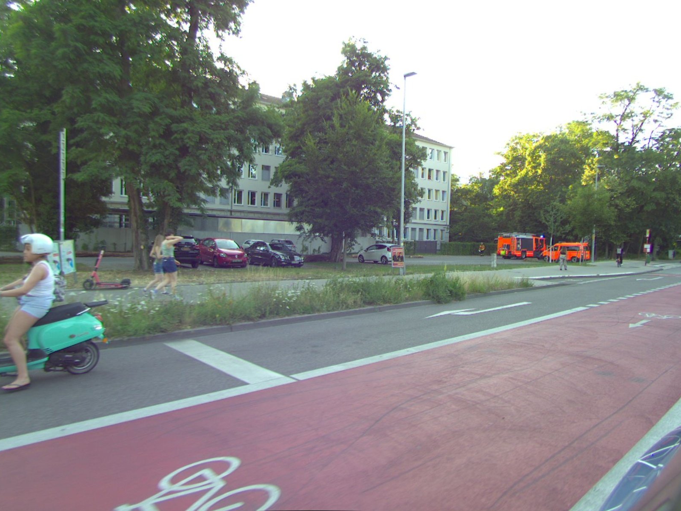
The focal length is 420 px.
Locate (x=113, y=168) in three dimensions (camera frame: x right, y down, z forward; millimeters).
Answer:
(-7999, -2942, 14323)

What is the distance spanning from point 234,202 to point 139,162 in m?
34.9

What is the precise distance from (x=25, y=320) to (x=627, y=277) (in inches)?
1063

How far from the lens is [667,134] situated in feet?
177

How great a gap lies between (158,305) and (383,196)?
564 inches

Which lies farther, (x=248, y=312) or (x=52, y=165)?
(x=52, y=165)

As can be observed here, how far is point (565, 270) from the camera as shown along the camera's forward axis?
2682 cm

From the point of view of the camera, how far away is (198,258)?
20612 mm

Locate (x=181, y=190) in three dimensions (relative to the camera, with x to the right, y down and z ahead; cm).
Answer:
(-661, -260, 1707)

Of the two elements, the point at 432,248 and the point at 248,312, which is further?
the point at 432,248

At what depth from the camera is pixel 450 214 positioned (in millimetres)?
74109

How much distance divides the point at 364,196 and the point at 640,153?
147 feet

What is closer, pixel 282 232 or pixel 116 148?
pixel 116 148

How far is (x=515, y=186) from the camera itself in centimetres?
6760

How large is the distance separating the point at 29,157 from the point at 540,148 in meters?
65.6

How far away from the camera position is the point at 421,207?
69659mm

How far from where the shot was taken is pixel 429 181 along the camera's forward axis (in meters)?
70.3

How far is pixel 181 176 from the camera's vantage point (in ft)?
55.1

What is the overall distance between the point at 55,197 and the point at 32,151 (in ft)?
9.73

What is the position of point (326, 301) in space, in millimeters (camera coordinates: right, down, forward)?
(-345, 1061, 10171)

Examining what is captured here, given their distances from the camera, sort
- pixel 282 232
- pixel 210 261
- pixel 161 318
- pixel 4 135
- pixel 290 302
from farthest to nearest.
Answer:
pixel 282 232, pixel 210 261, pixel 4 135, pixel 290 302, pixel 161 318

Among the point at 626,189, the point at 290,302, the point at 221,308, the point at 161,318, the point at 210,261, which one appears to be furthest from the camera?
the point at 626,189

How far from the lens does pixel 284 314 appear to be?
8941mm
